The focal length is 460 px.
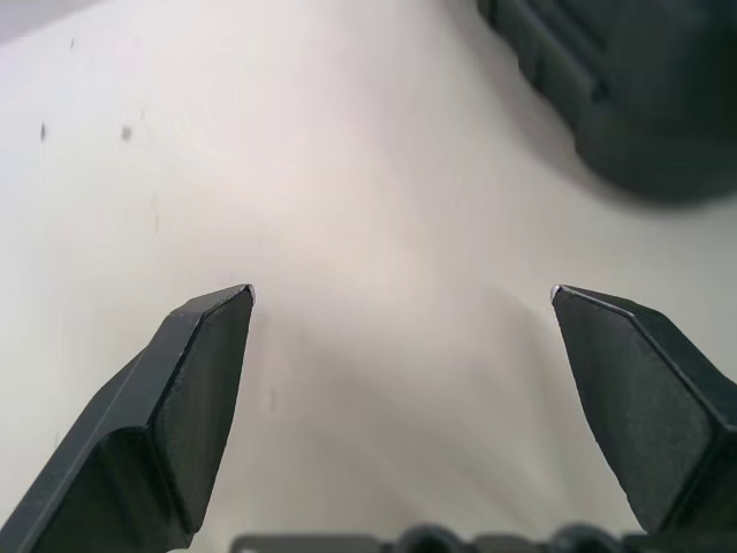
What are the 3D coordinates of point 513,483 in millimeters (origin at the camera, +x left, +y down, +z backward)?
(-31, 43, -95)

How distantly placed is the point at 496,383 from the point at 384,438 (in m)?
0.029

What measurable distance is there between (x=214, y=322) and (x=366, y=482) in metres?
0.048

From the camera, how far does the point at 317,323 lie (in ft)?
0.387

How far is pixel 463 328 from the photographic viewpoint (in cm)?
11.6

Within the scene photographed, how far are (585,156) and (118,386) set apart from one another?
14.2 centimetres

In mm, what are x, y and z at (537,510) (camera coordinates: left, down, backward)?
(-35, 48, -91)

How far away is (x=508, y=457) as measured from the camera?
0.321ft

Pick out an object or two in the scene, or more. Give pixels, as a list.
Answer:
- case (645,104)

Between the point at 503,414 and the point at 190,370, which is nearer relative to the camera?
the point at 190,370

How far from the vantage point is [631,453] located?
0.239 ft

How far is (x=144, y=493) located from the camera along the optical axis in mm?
61

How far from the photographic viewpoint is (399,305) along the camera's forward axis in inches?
4.79

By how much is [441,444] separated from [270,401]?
3.9cm

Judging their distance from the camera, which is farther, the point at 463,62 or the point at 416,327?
the point at 463,62

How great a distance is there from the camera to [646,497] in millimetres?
69

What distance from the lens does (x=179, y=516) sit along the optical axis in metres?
0.066

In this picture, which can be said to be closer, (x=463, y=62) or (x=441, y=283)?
(x=441, y=283)
